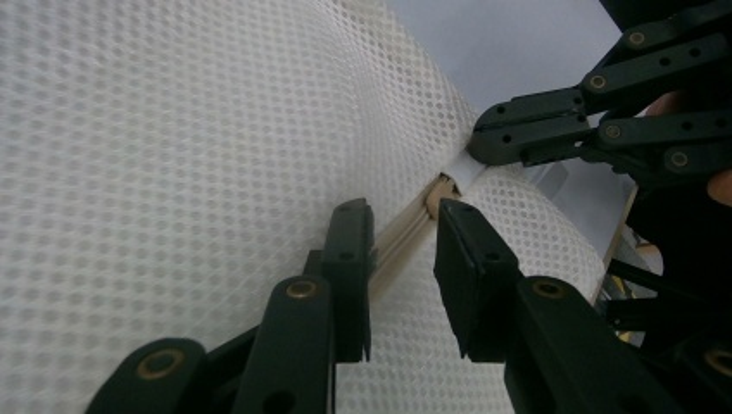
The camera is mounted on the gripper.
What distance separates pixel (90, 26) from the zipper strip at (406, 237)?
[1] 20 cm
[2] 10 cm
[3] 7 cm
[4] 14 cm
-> 2
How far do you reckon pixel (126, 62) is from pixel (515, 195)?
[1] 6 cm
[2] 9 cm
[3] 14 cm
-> 3
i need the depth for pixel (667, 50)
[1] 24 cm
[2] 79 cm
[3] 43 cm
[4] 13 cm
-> 4
